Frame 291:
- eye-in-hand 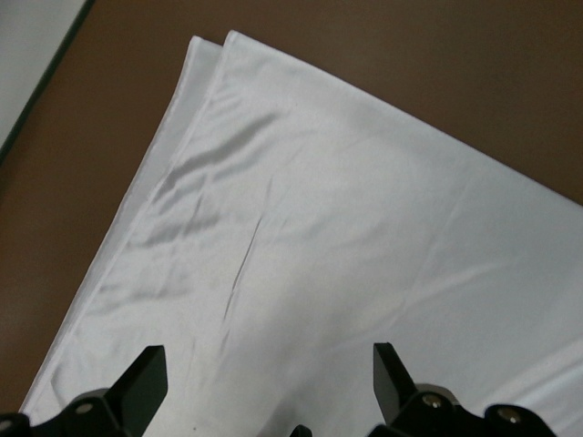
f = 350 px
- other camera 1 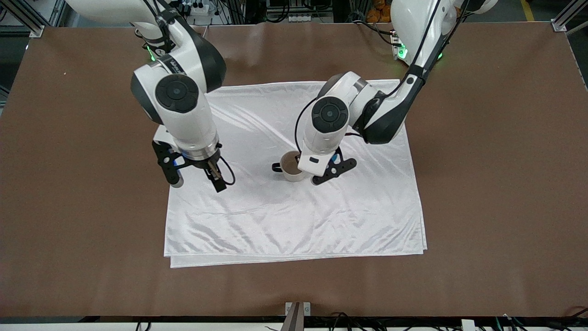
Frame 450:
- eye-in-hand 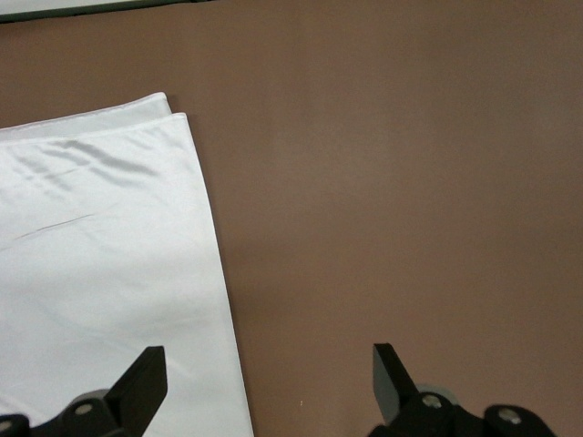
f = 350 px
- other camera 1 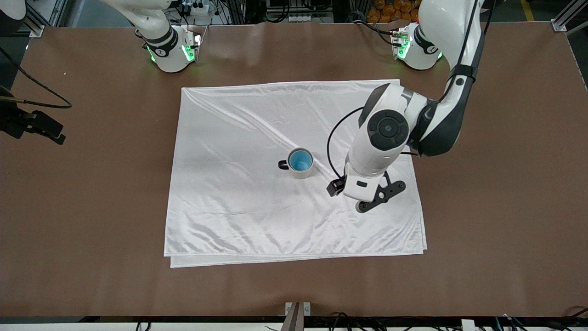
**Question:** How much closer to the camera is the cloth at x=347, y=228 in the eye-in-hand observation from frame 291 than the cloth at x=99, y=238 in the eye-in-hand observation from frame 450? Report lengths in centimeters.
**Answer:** 15.4

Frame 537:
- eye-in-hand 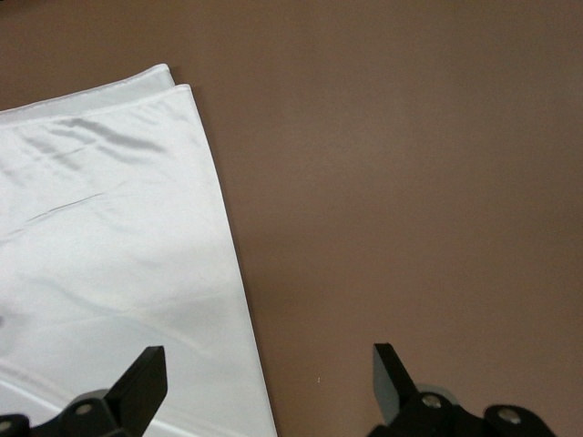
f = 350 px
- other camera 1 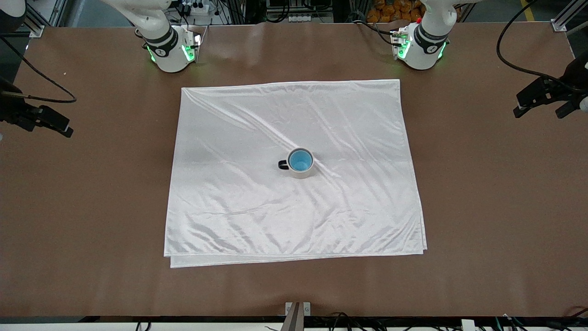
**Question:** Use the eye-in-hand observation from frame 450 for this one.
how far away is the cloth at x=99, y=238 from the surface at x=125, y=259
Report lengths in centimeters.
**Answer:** 5.5

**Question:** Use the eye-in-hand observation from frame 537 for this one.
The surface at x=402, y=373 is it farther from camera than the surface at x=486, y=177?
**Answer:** no

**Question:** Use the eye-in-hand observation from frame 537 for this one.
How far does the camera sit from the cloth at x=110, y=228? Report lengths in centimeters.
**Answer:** 58.1

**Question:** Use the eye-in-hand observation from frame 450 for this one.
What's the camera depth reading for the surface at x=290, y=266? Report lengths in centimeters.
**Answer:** 61.0

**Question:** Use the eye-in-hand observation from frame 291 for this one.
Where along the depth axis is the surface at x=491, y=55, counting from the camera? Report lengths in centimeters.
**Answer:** 43.2

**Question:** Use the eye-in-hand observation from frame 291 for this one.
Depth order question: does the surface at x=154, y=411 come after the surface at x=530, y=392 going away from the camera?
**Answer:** no

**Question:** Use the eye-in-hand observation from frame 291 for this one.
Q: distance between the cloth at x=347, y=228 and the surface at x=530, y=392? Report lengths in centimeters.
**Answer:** 29.9

